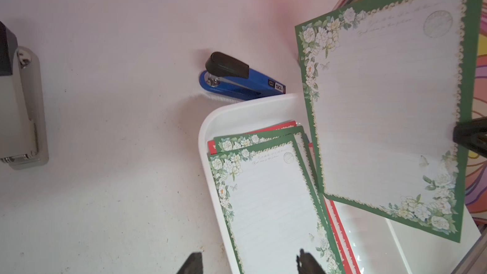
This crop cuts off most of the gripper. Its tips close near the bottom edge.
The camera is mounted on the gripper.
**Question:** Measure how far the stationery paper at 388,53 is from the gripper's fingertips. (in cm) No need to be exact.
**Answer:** It's 24cm.

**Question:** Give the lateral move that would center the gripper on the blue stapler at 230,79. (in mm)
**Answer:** Looks like 30mm left.

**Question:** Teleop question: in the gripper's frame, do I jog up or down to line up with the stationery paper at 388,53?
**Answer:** It's up.

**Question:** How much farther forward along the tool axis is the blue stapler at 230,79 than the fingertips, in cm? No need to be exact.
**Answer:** Close to 29cm.

